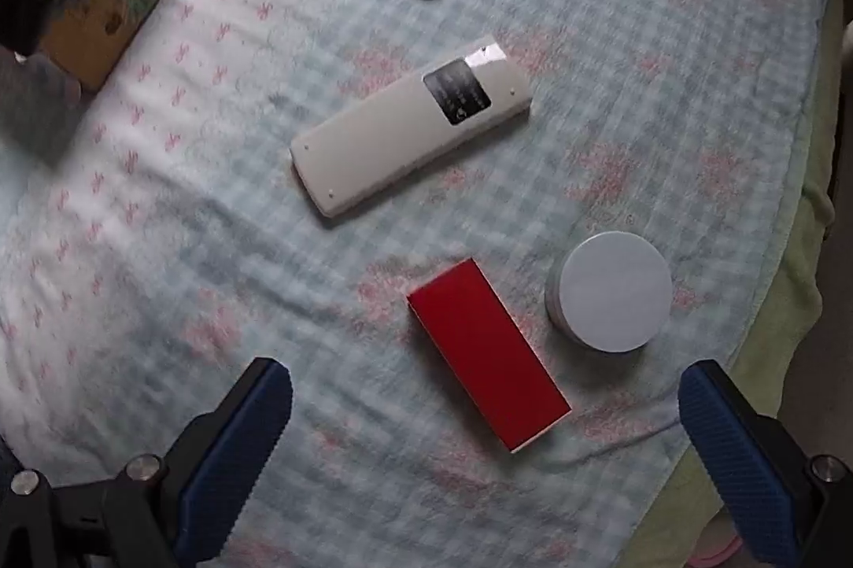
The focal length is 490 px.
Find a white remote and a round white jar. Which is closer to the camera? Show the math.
White remote: at (411, 126), depth ≈ 29.3 cm
Round white jar: at (607, 289), depth ≈ 26.2 cm
Compare the depths: 26.2 < 29.3
Closer: round white jar
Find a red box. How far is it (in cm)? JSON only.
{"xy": [488, 364], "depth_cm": 24.8}
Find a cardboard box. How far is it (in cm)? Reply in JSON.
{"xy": [116, 20], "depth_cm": 27.3}
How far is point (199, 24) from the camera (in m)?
0.299
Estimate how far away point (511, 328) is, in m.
0.251
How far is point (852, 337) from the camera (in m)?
0.399
